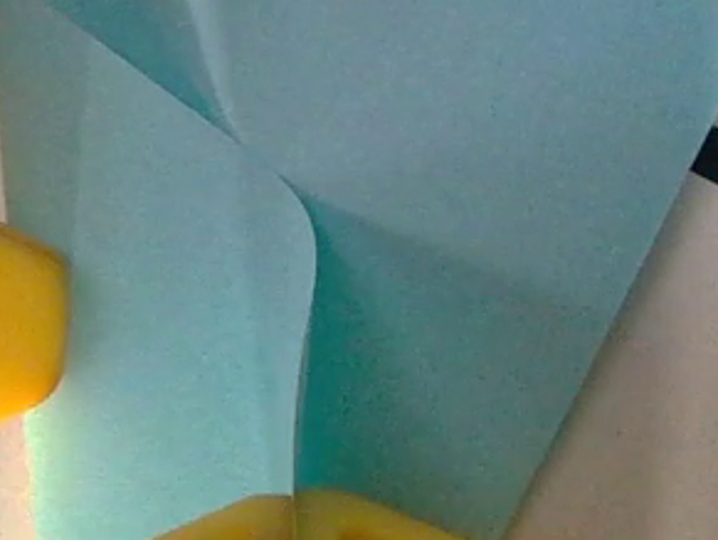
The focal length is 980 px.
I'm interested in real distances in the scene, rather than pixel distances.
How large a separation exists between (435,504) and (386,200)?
2.9 centimetres

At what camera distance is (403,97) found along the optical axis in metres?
0.10

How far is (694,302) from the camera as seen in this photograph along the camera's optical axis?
8.0cm

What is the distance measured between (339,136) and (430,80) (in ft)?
0.04

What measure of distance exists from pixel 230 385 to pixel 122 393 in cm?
1.8

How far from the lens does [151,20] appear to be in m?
0.12

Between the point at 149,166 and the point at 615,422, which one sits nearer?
the point at 615,422

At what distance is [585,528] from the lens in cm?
8.5

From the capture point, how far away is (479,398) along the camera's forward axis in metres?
0.09

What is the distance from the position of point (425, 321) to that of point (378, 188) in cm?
1.4

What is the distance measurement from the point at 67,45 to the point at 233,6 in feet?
0.10

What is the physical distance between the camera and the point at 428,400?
94 millimetres

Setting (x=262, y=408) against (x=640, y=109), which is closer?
(x=640, y=109)

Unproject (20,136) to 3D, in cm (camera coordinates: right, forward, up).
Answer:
(-4.7, 13.1, 1.8)

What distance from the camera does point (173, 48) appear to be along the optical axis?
0.372ft

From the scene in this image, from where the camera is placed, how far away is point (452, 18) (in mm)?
92

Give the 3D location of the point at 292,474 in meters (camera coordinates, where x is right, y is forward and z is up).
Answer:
(-0.007, 0.103, -0.021)

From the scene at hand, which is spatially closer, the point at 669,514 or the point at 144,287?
the point at 669,514

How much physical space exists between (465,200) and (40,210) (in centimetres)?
6.4

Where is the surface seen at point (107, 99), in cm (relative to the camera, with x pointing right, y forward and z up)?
(-3.2, 12.0, 2.2)

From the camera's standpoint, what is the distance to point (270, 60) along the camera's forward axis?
10.5 cm
